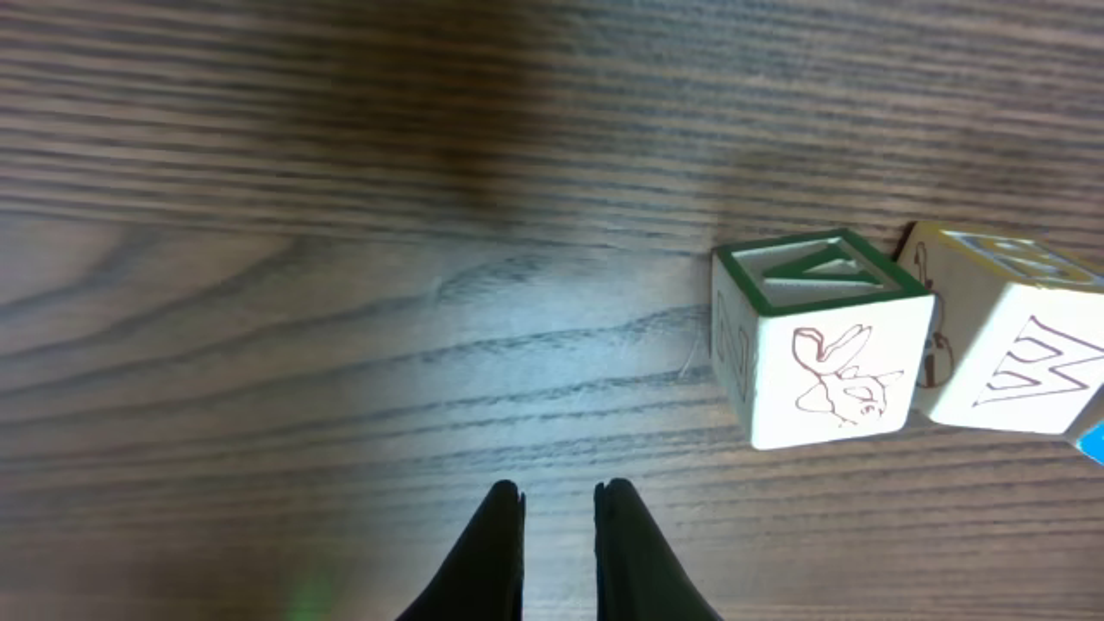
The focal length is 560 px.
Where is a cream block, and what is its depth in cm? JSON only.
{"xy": [825, 345], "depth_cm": 9.6}
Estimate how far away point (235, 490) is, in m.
0.151
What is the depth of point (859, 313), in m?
0.094
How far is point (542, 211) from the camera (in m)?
0.114
